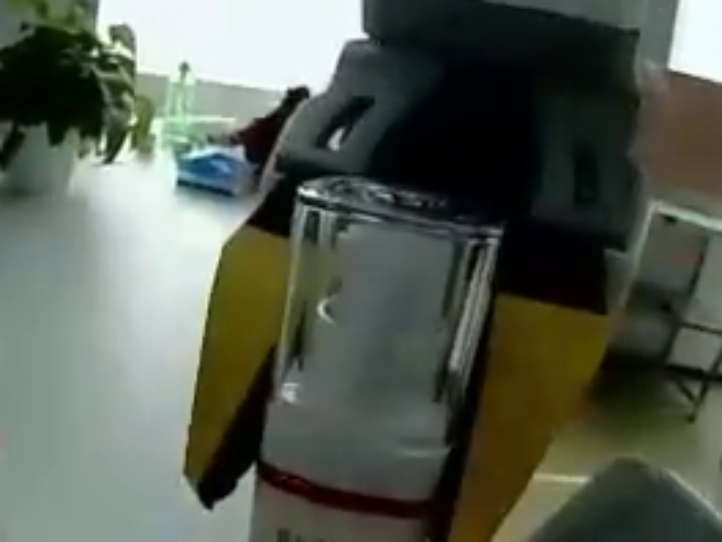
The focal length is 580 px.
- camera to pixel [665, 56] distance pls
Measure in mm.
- roughly 2177 mm
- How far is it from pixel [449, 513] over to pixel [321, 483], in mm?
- roughly 21 mm
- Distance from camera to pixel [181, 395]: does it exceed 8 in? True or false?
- true
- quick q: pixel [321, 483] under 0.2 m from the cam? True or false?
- true
